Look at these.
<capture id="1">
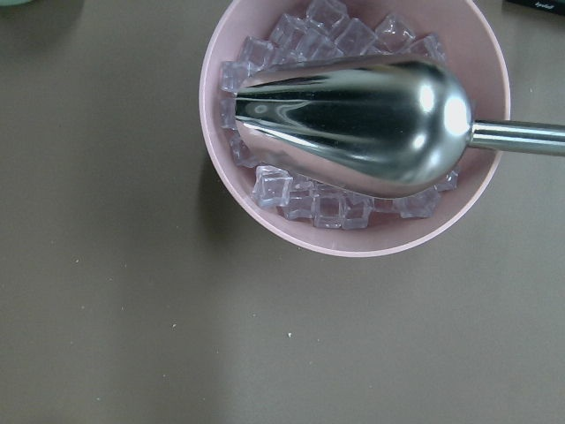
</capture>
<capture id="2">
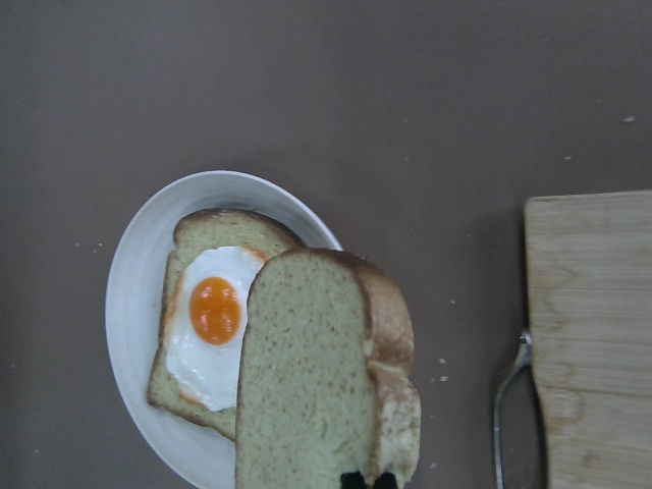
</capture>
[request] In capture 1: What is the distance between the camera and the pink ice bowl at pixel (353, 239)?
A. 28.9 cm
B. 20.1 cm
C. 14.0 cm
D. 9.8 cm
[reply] A.
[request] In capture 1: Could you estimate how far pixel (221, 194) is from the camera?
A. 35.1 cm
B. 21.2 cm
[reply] A.
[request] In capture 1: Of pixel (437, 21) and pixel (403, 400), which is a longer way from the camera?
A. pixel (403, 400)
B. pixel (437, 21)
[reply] A.
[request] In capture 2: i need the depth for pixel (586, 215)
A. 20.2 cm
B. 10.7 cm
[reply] A.
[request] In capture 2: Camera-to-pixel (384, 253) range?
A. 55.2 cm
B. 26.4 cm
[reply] B.
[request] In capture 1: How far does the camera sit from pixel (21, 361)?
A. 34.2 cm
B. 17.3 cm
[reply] A.
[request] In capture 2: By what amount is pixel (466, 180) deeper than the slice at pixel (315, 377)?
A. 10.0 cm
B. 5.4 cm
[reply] A.
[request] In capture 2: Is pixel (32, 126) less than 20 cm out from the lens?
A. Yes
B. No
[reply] B.
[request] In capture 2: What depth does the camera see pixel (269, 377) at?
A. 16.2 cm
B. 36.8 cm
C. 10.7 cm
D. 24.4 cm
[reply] A.
